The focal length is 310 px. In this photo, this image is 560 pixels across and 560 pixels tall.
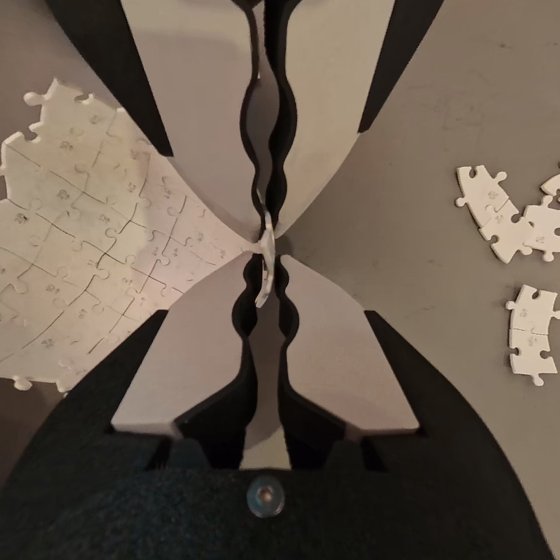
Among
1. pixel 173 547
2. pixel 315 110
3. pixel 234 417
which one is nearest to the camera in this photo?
pixel 173 547

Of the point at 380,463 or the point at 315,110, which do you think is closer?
the point at 380,463

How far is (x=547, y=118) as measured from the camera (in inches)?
8.15

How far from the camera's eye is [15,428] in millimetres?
193

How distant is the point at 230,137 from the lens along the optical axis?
9.0 centimetres

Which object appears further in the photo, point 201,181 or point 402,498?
point 201,181

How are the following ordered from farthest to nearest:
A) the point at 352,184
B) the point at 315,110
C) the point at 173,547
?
the point at 352,184 → the point at 315,110 → the point at 173,547

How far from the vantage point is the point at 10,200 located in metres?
0.134

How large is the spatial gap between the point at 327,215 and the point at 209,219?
0.077 m

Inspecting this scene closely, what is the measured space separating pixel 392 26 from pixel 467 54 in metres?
0.174

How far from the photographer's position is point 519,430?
213mm

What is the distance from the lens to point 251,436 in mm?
203

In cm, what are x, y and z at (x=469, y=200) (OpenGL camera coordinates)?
(12.2, 5.1, -20.4)

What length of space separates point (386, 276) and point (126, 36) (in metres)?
0.180

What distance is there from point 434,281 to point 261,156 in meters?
0.140

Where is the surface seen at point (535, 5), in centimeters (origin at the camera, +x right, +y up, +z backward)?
(16.2, 17.5, -20.4)

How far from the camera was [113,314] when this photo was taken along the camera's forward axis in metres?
0.164

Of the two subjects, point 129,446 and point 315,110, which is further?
point 315,110

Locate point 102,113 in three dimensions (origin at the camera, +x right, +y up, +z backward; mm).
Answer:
(-79, 74, -134)

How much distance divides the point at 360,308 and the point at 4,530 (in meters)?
0.090

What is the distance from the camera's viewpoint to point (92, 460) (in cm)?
5.5

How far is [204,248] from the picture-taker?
177 millimetres

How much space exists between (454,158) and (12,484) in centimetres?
24.9
